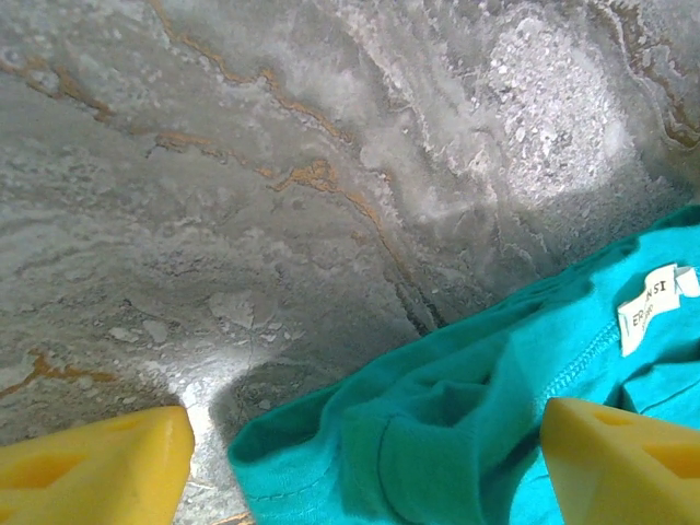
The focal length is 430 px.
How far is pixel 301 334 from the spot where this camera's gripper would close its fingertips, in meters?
0.025

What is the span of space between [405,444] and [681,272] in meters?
0.123

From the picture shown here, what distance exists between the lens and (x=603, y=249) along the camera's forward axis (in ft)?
0.499

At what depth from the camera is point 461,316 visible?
12.8cm

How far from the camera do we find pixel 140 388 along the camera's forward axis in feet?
0.281

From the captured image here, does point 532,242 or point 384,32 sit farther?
point 532,242

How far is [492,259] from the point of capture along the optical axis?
0.425 feet

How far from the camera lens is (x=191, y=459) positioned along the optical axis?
0.312 feet

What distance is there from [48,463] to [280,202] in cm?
6.2

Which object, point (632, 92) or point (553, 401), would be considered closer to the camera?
point (553, 401)

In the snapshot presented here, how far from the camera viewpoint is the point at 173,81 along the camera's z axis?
7.6 centimetres

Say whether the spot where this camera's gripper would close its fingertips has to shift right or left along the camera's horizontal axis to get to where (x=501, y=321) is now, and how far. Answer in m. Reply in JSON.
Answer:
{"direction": "right", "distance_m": 0.037}

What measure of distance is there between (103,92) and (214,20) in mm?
23

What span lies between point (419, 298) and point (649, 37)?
0.120 metres

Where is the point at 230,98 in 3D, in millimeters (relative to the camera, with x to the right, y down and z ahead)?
(-24, -31, 81)

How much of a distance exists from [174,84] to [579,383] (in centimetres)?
11.3

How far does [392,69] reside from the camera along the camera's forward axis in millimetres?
97

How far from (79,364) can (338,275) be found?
0.055 meters

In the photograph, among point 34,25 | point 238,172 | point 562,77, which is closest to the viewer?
point 34,25

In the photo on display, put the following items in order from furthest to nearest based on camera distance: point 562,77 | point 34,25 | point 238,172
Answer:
point 562,77
point 238,172
point 34,25

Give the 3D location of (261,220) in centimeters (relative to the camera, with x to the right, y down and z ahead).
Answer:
(-2.0, -0.9, 9.0)

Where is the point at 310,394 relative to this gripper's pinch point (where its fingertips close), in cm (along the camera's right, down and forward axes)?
(-1.2, -0.3, 1.2)

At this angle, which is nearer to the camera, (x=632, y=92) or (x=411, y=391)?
(x=411, y=391)

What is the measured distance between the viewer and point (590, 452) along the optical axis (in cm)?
7.4

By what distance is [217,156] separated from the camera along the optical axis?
3.25 inches

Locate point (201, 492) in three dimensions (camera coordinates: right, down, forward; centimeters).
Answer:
(-3.6, 5.3, 9.8)

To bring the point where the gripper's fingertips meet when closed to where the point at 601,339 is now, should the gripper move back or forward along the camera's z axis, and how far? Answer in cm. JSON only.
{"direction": "forward", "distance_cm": 2.2}
